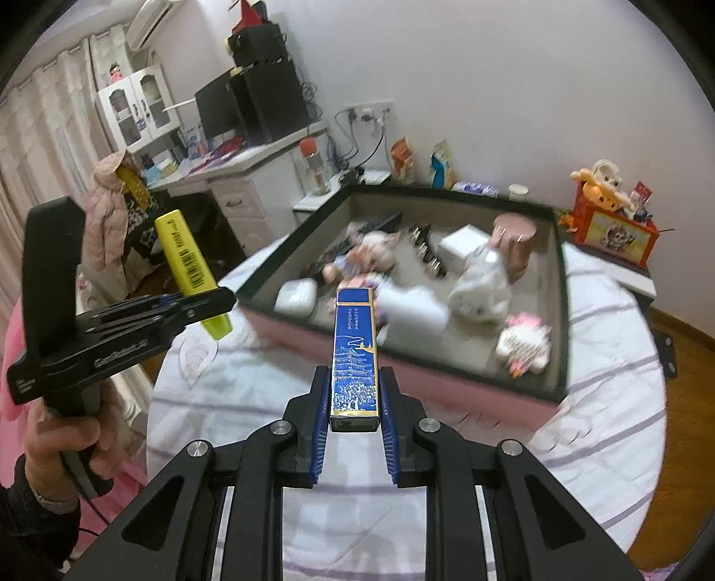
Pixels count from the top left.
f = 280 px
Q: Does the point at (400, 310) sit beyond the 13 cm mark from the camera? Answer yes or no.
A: Yes
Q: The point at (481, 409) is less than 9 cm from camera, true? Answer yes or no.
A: No
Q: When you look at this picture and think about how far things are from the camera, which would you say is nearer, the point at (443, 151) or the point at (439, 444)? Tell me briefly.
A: The point at (439, 444), by the look of it.
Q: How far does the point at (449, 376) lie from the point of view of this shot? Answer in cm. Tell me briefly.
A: It's roughly 15.7 cm from the lens.
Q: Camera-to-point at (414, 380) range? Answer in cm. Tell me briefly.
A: Looks like 18.1 cm.
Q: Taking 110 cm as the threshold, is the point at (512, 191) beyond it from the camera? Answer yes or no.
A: No
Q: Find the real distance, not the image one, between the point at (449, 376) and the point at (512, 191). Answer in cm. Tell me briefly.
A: Somewhere around 96.1 cm.
